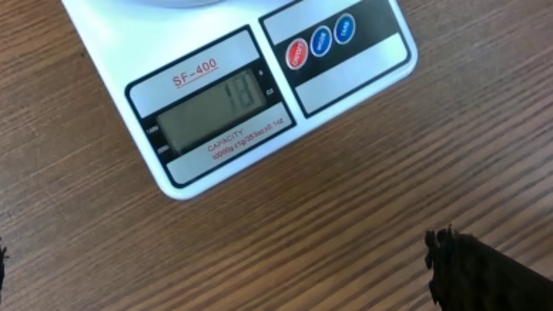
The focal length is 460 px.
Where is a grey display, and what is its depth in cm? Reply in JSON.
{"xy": [231, 100], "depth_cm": 22.6}
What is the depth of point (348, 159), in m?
0.25
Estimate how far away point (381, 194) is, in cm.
25.3
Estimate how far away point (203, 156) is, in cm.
22.3
